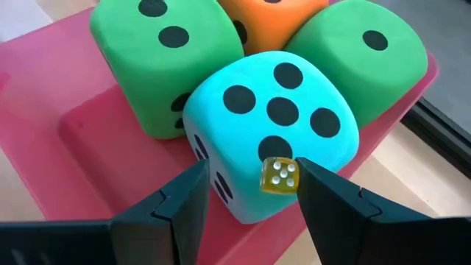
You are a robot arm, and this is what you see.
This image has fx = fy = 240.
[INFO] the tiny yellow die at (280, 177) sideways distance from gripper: Right 0.9 cm.
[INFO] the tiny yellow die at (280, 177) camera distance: 10.0 cm.
